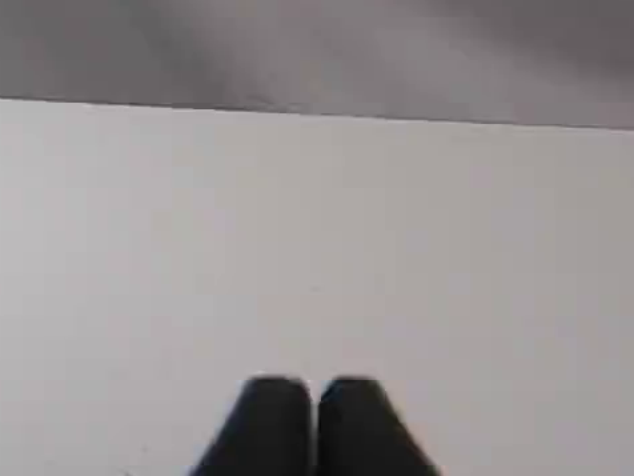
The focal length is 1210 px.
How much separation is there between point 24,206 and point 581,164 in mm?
291

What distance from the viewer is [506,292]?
53.3 cm

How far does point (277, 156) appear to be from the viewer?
0.633m

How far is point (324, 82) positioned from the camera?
141.5 centimetres

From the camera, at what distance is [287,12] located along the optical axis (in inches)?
53.95

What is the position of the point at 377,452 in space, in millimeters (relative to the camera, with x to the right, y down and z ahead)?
(5, 17, 98)

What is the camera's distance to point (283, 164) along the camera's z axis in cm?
62.4

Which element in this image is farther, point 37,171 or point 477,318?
point 37,171

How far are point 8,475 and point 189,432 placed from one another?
0.065 m

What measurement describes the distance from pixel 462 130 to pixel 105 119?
0.198 metres

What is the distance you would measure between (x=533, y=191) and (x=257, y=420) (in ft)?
1.726

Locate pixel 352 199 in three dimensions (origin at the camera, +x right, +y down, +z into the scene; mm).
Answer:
(18, -19, 598)

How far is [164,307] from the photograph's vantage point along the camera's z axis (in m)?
0.510

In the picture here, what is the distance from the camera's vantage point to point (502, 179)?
0.627 m

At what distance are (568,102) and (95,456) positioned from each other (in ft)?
3.584

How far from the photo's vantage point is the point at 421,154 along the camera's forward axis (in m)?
0.646

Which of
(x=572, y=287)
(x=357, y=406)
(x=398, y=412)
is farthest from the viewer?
(x=572, y=287)

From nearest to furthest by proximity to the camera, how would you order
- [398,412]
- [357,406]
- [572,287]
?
[357,406]
[398,412]
[572,287]

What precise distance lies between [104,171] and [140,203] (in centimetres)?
3.7

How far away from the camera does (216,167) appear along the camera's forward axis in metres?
0.621

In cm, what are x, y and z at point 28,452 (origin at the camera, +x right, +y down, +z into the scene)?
(-10.2, 7.5, 43.0)
